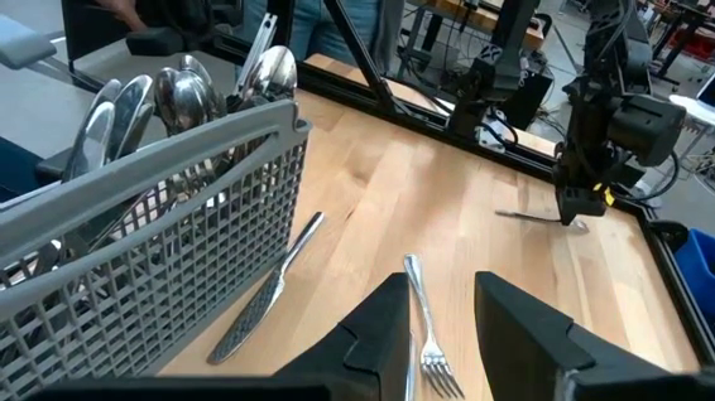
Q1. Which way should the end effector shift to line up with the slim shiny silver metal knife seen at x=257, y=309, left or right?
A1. left

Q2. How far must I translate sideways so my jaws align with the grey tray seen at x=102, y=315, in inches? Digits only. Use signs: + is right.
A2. -7.0

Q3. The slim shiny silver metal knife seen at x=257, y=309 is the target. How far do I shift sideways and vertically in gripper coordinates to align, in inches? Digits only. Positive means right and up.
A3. (-5.8, -6.1)

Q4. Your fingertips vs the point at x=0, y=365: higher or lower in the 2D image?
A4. Higher.

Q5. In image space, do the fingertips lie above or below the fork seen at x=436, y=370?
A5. Above.

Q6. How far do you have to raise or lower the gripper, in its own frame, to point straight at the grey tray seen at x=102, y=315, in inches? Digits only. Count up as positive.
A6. -2.8

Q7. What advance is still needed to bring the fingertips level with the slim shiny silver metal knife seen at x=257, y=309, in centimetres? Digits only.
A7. 23.5

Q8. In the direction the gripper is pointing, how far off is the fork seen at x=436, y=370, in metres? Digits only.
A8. 0.224

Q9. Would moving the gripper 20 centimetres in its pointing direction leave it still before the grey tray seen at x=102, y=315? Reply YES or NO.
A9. NO.

